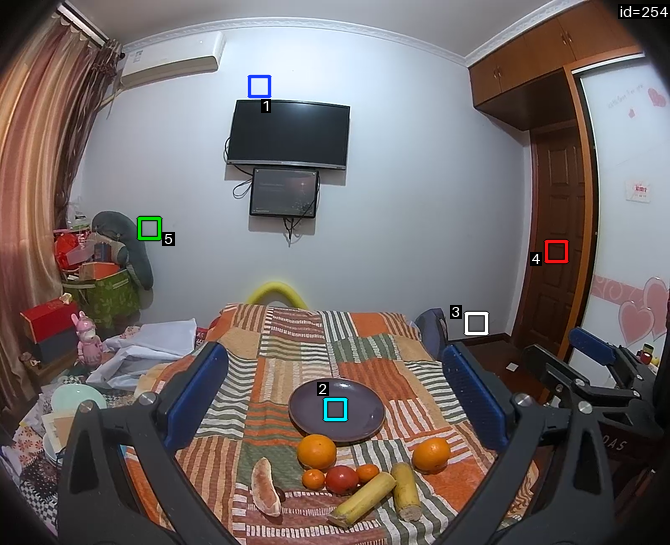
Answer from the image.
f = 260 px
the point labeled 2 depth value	0.5 m.
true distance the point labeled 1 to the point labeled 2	1.8 m.
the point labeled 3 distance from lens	2.0 m.
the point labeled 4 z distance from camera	1.5 m.
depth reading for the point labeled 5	1.4 m.
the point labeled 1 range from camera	1.3 m.
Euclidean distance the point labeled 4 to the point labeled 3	1.0 m.
